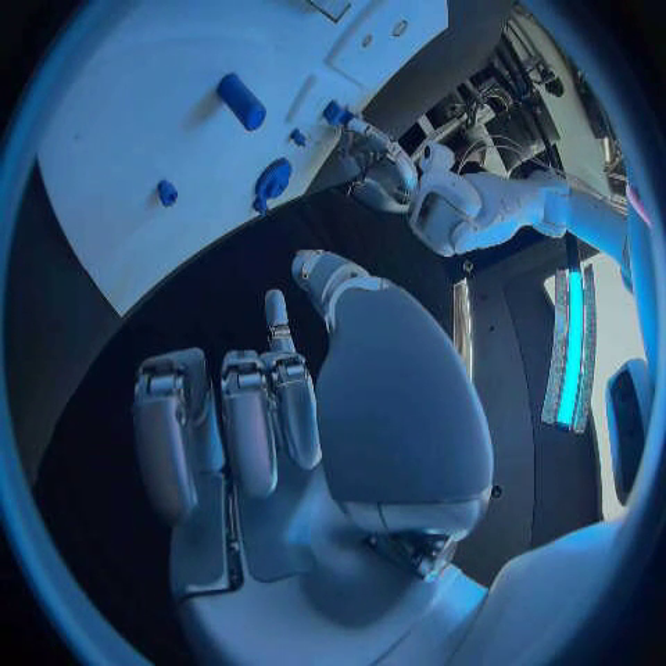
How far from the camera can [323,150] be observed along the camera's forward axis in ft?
0.908

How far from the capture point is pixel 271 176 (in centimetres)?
21.4

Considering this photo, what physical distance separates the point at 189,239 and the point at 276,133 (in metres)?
0.146

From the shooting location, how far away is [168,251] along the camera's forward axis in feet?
0.533

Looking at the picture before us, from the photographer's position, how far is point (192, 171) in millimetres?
114

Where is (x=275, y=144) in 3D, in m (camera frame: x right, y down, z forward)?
(-0.063, -0.181, 0.177)

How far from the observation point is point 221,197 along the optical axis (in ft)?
0.587

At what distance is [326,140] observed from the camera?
25.1cm

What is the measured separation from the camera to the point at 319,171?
34.7cm

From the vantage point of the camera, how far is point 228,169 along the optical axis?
15.2 centimetres

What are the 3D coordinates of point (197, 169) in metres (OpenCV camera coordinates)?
(-0.116, -0.117, 0.118)

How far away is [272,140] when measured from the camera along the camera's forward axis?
0.546ft

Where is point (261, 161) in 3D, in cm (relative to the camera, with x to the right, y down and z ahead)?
(-8.2, -16.9, 18.5)

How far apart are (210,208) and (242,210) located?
0.072 metres
